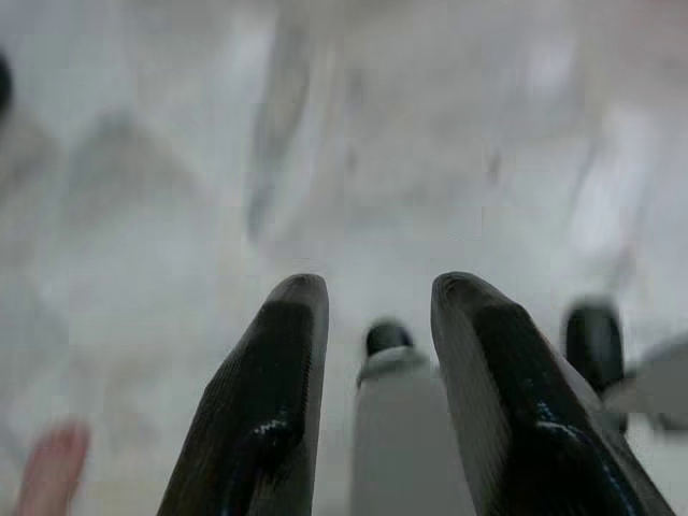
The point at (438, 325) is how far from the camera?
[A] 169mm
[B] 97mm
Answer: [B] 97mm
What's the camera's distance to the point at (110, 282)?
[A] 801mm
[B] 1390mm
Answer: [A] 801mm
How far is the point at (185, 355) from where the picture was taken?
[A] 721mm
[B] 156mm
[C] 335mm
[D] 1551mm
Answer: [A] 721mm
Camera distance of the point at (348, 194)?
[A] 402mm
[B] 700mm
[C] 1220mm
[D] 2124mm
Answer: [B] 700mm
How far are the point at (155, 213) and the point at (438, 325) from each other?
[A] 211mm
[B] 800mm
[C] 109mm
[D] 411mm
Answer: [B] 800mm
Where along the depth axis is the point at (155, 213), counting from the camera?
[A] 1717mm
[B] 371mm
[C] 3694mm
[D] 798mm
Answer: [D] 798mm
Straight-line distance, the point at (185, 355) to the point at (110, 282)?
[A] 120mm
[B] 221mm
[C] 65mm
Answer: [B] 221mm
